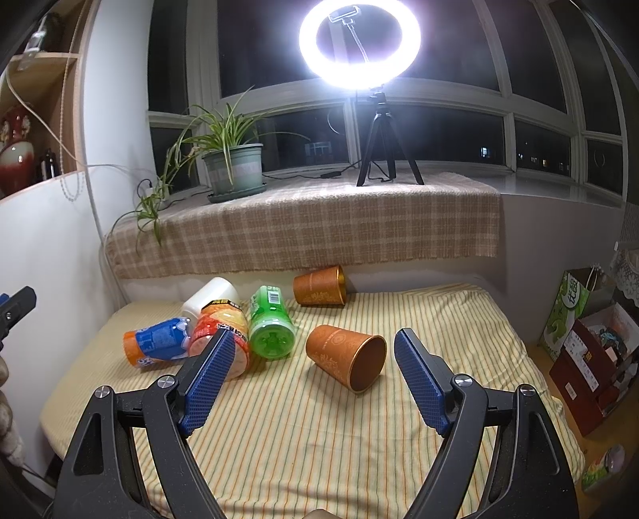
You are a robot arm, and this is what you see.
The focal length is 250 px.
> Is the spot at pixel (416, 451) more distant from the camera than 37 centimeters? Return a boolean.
false
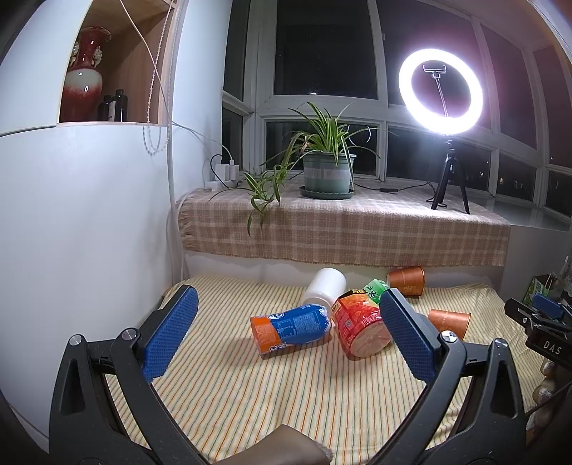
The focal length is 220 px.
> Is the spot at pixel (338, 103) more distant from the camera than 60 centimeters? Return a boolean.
true
